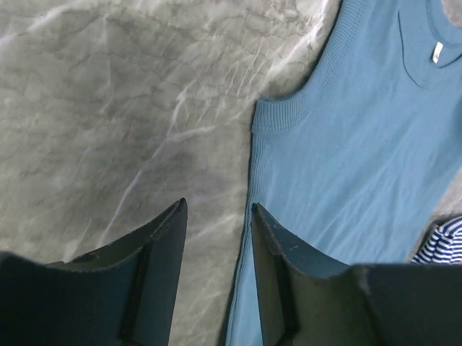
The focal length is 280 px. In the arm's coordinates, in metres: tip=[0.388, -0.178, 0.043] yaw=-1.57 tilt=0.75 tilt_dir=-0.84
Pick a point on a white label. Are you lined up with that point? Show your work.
White label: pixel (438, 47)
Spot straight below the gripper: (193, 187)
Offset right in the picture ≈ 0.251 m
Offset up in the picture ≈ 0.082 m
Picture right, in the arm's axes = (cos(yaw), sin(yaw)) = (cos(-1.57), sin(-1.57)) = (0.001, -1.000)
Picture up, in the arm's axes = (-sin(yaw), cos(yaw)) = (1.000, 0.001)
Move = offset right * picture right + offset up * picture up = 0.251 * (0.001, -1.000) + 0.082 * (1.000, 0.001) = (0.082, -0.251) m
Goal = tip + move = (0.388, -0.178) + (0.082, -0.251) = (0.470, -0.429) m
Length of the move = sqrt(0.082^2 + (-0.251)^2) = 0.264 m
Lined up (within 0.02 m)? 0.264 >= 0.02, so no
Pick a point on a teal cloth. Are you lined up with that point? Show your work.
Teal cloth: pixel (356, 154)
Spot straight below the gripper: (193, 187)
Offset right in the picture ≈ 0.162 m
Offset up in the picture ≈ -0.008 m (measured in the arm's xy plane; from this camera angle, the point appears above the landing spot)
Picture right, in the arm's axes = (cos(yaw), sin(yaw)) = (cos(-1.57), sin(-1.57)) = (0.001, -1.000)
Picture up, in the arm's axes = (-sin(yaw), cos(yaw)) = (1.000, 0.001)
Move = offset right * picture right + offset up * picture up = 0.162 * (0.001, -1.000) + (-0.008) * (1.000, 0.001) = (-0.008, -0.162) m
Goal = tip + move = (0.388, -0.178) + (-0.008, -0.162) = (0.380, -0.340) m
Length of the move = sqrt((-0.008)^2 + (-0.162)^2) = 0.162 m
Lined up (within 0.02 m)? 0.162 >= 0.02, so no
